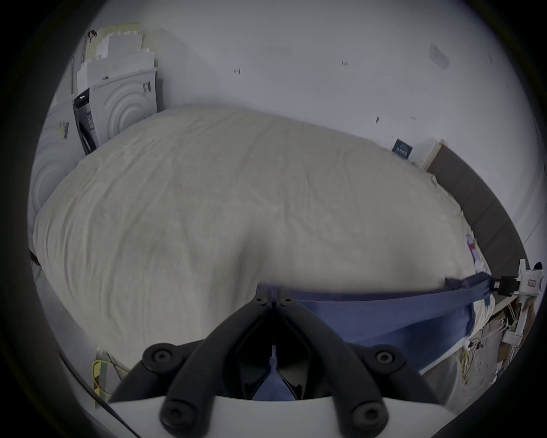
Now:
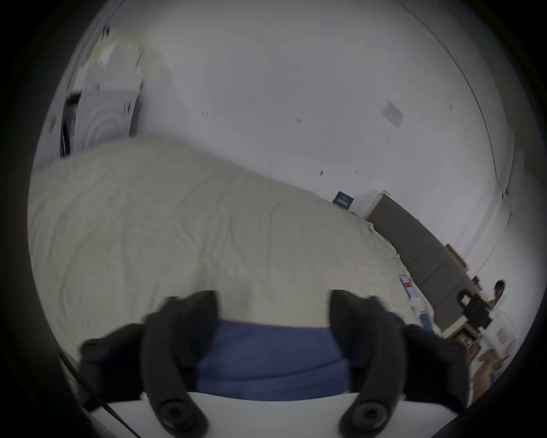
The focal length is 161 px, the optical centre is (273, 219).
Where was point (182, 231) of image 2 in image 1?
[255, 192]
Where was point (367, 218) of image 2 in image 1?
[427, 169]
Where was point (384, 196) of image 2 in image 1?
[442, 146]
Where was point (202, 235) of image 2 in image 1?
[281, 194]
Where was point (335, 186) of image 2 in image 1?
[393, 134]
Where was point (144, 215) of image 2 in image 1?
[202, 181]
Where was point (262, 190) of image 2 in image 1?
[323, 139]
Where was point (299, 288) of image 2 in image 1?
[393, 247]
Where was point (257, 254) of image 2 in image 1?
[346, 210]
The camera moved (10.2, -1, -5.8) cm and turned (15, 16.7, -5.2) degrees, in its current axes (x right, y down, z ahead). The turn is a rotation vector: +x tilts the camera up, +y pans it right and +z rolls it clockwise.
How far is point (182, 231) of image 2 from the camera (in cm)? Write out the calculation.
Match in image 1: (255, 192)
Lens distortion: too large to triangulate
Estimated depth ≈ 36.9 cm
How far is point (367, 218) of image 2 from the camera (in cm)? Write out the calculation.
Match in image 1: (427, 169)
Lens distortion: too large to triangulate
Estimated depth ≈ 129.5 cm
